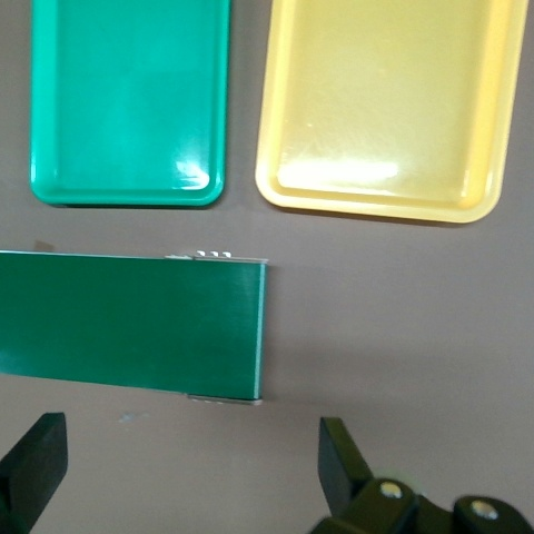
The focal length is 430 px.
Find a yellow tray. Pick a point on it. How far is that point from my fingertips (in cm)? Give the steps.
Where the fingertips would meet: pixel (196, 425), depth ≈ 16.4 cm
Yellow tray: pixel (389, 94), depth ≈ 49.6 cm
Ahead = object depth − fingertip depth = 49.6 − 16.4 = 33.2 cm
Right of the fingertips ≈ 20.2 cm
Down from the fingertips ≈ -26.3 cm
Total distance = √(ahead² + right² + down²) = √(33.2² + 20.2² + (-26.3)²) = 46.9 cm
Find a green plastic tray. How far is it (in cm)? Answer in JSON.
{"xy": [129, 75], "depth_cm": 54.8}
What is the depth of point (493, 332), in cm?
49.1
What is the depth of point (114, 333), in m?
0.49
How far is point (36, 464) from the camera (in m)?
0.12
